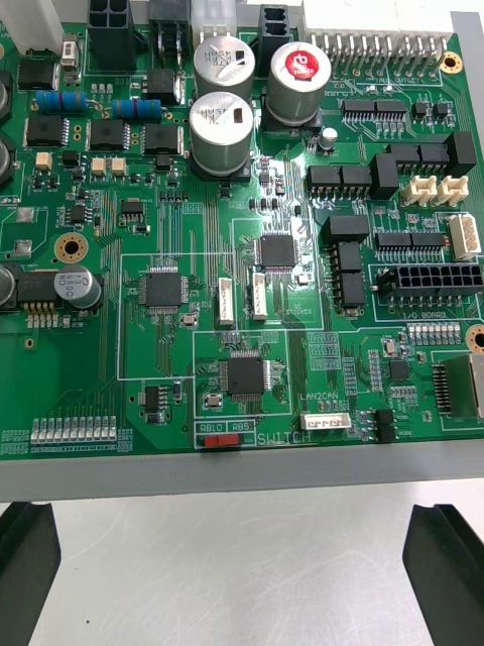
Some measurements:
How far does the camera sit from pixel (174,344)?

~0.108 metres

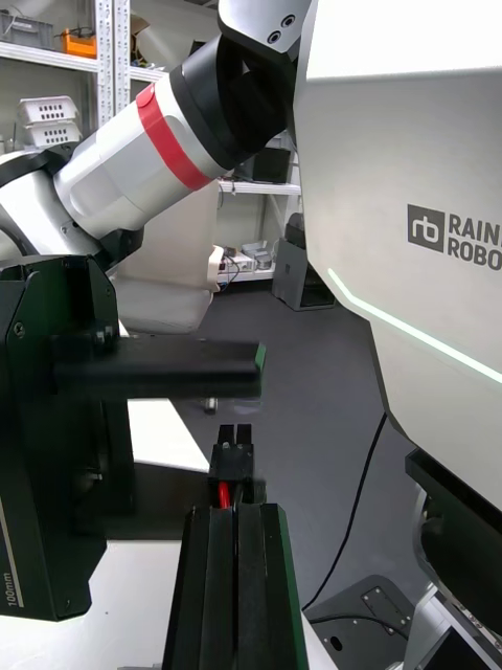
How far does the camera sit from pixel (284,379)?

~2.478 metres

